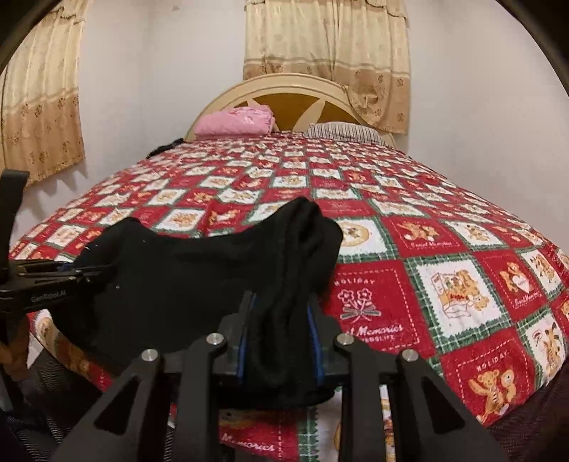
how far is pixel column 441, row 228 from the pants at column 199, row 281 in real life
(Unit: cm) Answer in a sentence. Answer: The actual distance between the pants at column 199, row 281 and pixel column 441, row 228 is close to 27 cm.
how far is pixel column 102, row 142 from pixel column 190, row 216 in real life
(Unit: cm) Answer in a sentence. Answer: The actual distance between pixel column 190, row 216 and pixel column 102, row 142 is close to 179 cm.
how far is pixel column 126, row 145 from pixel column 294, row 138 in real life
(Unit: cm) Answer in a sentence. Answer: The actual distance between pixel column 294, row 138 and pixel column 126, row 145 is close to 159 cm.
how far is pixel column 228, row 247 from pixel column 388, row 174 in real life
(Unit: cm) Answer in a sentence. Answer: The actual distance between pixel column 388, row 174 and pixel column 228, row 247 is close to 63 cm.
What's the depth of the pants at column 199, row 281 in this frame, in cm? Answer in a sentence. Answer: Measured from the camera, the pants at column 199, row 281 is 15 cm away.
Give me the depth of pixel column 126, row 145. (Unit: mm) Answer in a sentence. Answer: Looking through the camera, pixel column 126, row 145 is about 1539 mm away.
